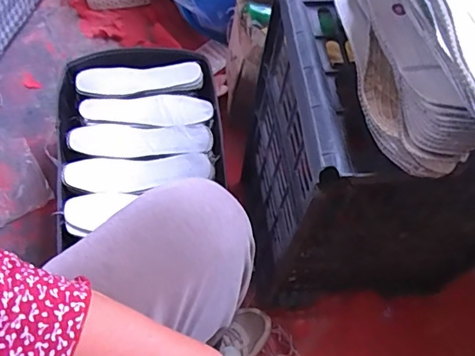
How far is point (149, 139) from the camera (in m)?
0.810
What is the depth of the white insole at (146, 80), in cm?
89.0
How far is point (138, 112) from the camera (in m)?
0.844
